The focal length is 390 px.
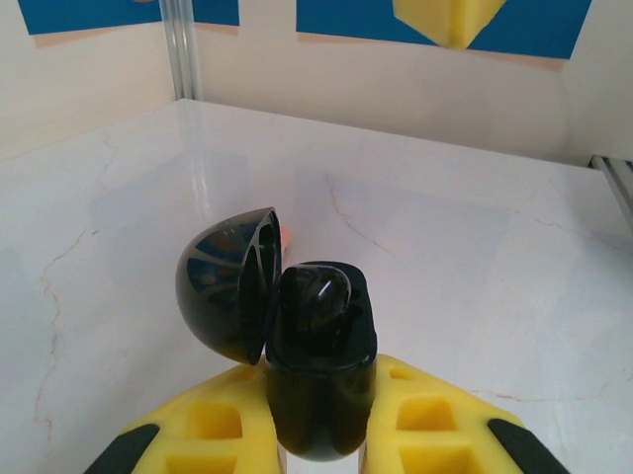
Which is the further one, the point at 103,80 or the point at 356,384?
the point at 103,80

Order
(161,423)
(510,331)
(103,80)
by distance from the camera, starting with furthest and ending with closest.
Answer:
(103,80) > (510,331) > (161,423)

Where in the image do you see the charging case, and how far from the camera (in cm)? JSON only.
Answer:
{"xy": [318, 385], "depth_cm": 6.1}

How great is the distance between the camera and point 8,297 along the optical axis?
28.4 centimetres

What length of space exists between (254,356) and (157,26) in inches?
30.96

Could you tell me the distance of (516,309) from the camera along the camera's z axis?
0.29 m

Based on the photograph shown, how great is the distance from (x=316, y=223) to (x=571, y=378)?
0.24 metres

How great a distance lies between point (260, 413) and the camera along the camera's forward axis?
0.07 meters

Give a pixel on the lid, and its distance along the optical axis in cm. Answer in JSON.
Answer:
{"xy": [226, 286], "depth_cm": 6.3}

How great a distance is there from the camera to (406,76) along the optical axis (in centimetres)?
62.0

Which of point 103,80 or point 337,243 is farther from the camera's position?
point 103,80

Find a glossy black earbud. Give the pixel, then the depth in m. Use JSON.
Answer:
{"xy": [322, 294], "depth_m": 0.067}

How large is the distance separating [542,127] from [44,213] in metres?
0.66

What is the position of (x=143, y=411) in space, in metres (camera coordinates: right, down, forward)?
(-0.097, 0.099, 0.216)

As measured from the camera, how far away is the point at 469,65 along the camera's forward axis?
0.58 meters

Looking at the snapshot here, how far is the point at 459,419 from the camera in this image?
6.3 centimetres

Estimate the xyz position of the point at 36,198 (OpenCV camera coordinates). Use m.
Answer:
(-0.295, -0.038, 0.404)

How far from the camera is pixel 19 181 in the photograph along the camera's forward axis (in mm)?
435

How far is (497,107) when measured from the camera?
23.35 inches

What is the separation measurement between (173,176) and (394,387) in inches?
17.44

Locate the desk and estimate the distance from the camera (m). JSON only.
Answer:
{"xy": [475, 247], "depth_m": 0.363}
